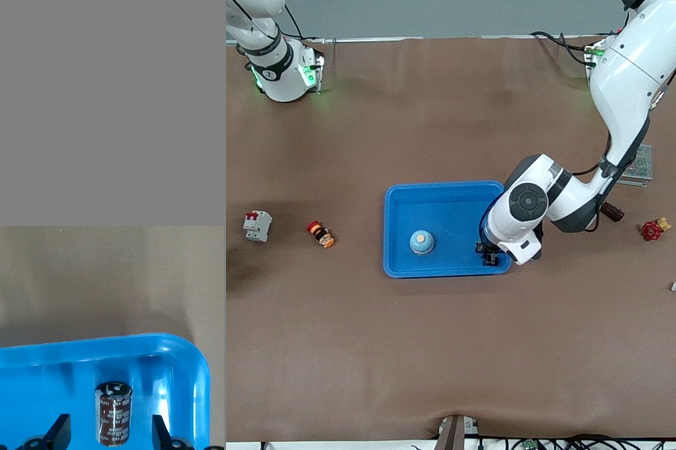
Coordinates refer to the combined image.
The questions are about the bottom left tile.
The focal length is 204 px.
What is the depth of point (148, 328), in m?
0.165
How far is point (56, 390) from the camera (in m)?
0.186
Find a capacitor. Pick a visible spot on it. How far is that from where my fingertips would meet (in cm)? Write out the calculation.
Where the fingertips would meet: pixel (110, 430), depth ≈ 16.4 cm
Capacitor: pixel (114, 413), depth ≈ 15.6 cm
Ahead = object depth - fingertip depth = 15.6 - 16.4 = -0.8 cm
Right of the fingertips ≈ 0.3 cm
Down from the fingertips ≈ -1.6 cm
Distance = √(ahead² + right² + down²) = √((-0.8)² + 0.3² + (-1.6)²) = 1.8 cm
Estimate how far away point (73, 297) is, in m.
0.163
